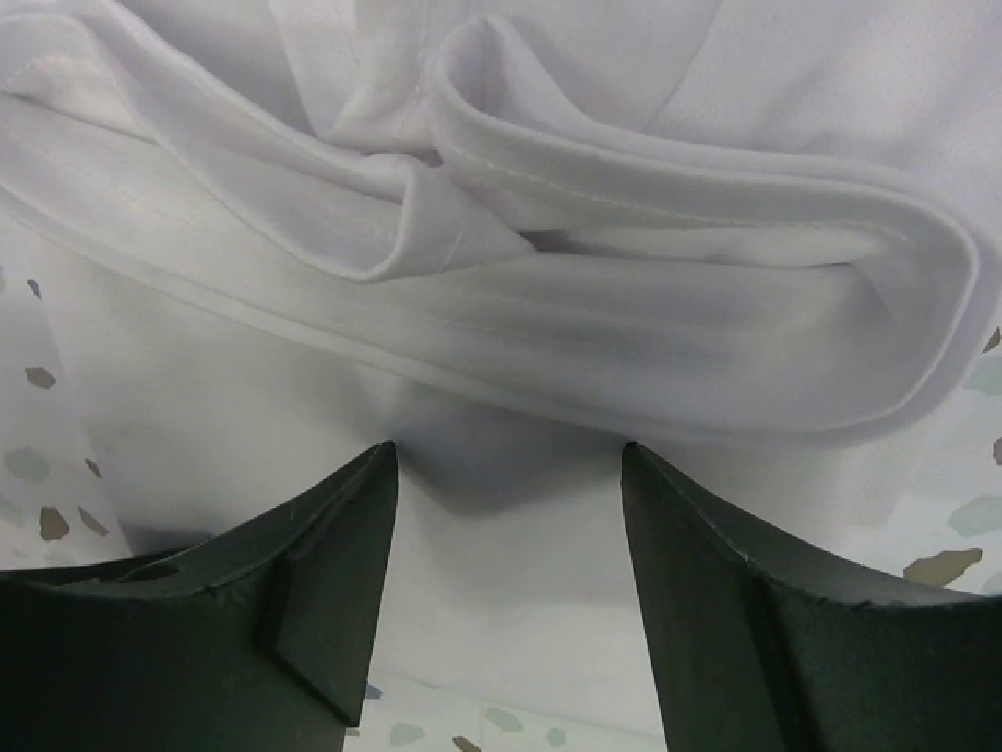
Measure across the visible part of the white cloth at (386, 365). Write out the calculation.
True size ≈ 21.9 cm
Endpoints: (72, 365), (969, 365)
Apparent size = 969 - 72 = 897 px
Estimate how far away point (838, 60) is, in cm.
10.8
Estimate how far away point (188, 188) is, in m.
0.14
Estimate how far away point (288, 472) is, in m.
0.18
